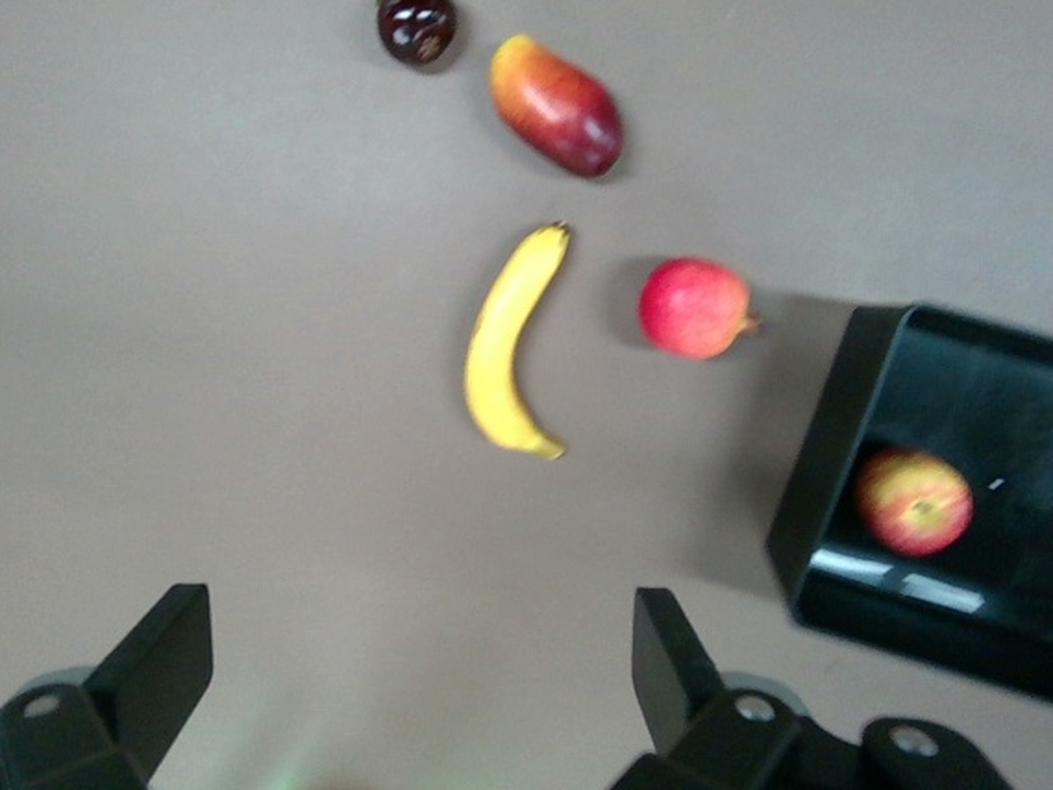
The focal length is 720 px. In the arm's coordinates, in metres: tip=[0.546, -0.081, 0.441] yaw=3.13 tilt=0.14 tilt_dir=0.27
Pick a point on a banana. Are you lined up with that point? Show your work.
Banana: at (500, 411)
Where the gripper would land: (525, 360)
Error right in the picture ≈ -0.019 m
Error up in the picture ≈ -0.037 m
Picture right, in the arm's axes = (cos(yaw), sin(yaw)) = (cos(3.13), sin(3.13)) = (-1.000, 0.012)
Picture up, in the arm's axes = (-sin(yaw), cos(yaw)) = (-0.012, -1.000)
Move = error right × picture right + error up × picture up = -0.019 × (-1.000, 0.012) + (-0.037) × (-0.012, -1.000) = (0.019, 0.037) m
Target = tip + move = (0.546, -0.081) + (0.019, 0.037) = (0.565, -0.044) m
Distance to move = √(0.019² + 0.037²) = 0.042 m
Lined up (within 0.02 m)? 0.042 ≥ 0.02, so no
